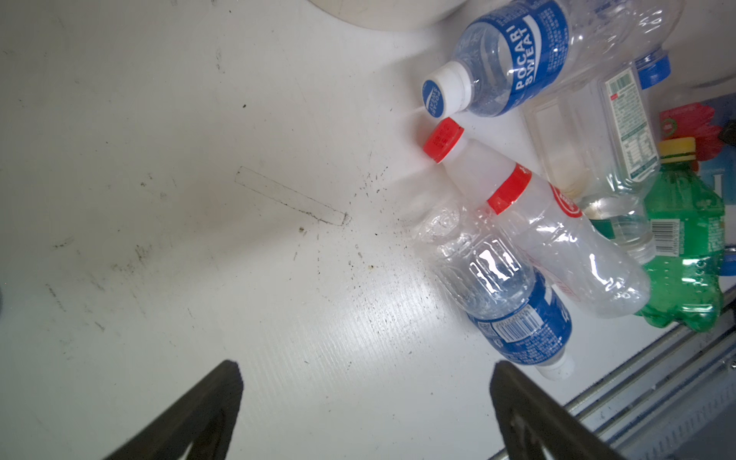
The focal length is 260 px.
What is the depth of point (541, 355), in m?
0.182
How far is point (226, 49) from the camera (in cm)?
17.7
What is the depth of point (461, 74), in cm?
16.7
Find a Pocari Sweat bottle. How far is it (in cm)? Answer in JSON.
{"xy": [504, 296], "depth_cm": 17.3}
